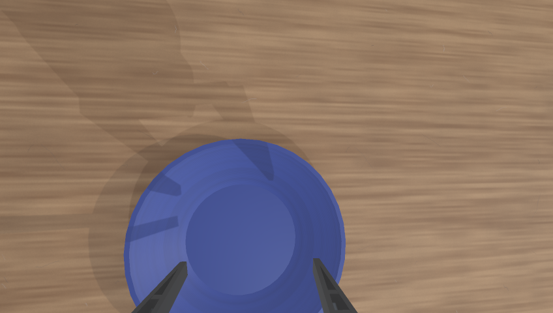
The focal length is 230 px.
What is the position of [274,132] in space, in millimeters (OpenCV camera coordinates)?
(-2, -19, 177)

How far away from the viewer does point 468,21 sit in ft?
0.678

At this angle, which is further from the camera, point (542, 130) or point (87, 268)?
point (542, 130)

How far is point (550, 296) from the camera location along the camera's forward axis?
0.202 meters

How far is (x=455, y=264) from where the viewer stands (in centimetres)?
19.1

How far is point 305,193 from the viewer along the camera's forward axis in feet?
0.536

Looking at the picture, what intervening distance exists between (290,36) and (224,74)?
61 mm

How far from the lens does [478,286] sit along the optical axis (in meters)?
0.193

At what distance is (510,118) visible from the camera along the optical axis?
0.678 feet

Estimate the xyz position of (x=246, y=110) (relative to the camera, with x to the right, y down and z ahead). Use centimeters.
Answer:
(-2.3, -3.5, 17.5)

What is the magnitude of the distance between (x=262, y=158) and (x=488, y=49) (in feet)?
0.752

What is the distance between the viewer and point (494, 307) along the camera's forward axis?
19.4cm

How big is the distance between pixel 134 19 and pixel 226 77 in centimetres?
7.8

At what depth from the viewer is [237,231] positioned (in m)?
0.166

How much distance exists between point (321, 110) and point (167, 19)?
13.5 cm

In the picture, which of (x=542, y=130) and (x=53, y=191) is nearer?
(x=53, y=191)
